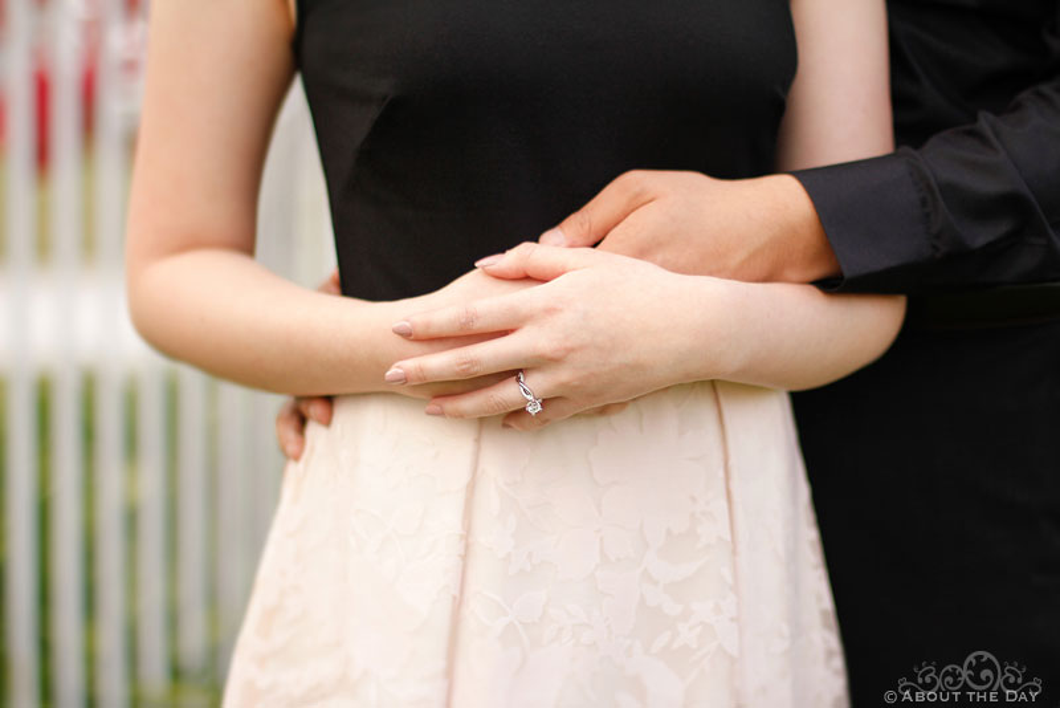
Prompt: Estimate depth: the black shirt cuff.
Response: The image puts the black shirt cuff at a depth of 742 mm.

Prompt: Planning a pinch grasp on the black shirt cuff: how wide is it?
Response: The black shirt cuff is approximately 75 mm in width.

